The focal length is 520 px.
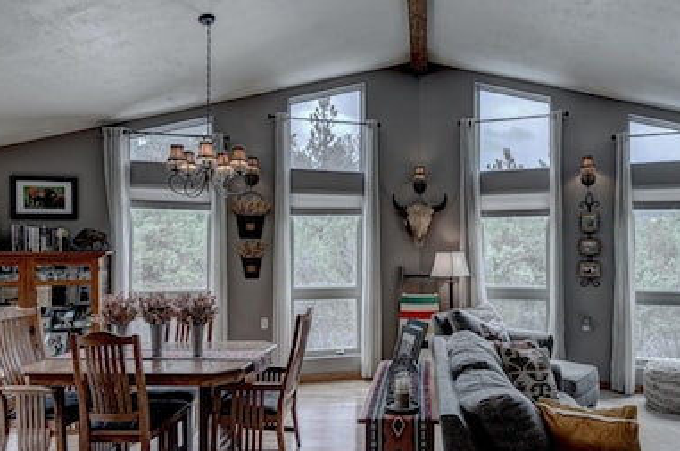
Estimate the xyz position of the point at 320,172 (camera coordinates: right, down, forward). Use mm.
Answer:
(-187, -603, 6087)

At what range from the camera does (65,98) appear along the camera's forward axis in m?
4.99

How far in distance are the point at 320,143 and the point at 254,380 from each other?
3.15 m

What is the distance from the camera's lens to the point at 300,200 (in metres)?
6.04

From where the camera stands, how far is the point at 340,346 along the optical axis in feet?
20.0

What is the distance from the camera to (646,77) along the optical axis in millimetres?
4488

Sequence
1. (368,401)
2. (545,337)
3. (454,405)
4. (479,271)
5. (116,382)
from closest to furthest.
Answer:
(454,405) → (368,401) → (116,382) → (545,337) → (479,271)

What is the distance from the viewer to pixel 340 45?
5203 mm

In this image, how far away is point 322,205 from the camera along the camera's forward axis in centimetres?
607

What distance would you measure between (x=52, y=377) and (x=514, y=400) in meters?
2.89

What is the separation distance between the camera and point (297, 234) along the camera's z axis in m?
6.09

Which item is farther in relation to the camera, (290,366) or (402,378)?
(290,366)

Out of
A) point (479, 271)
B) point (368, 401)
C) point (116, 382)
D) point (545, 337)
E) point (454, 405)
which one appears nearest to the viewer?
point (454, 405)

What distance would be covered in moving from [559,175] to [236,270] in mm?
3707

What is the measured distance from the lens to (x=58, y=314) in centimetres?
528

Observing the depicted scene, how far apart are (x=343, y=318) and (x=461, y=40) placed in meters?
3.31

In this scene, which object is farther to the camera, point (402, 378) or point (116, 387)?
point (116, 387)

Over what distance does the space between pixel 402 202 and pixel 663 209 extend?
2.85 m

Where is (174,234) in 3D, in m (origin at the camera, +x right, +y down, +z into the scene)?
(-1.74, 0.11, 5.94)

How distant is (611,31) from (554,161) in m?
1.81

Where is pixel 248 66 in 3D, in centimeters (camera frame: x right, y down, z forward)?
(-83, -150, 523)

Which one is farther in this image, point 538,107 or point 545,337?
point 538,107

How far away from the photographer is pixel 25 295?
5153 millimetres
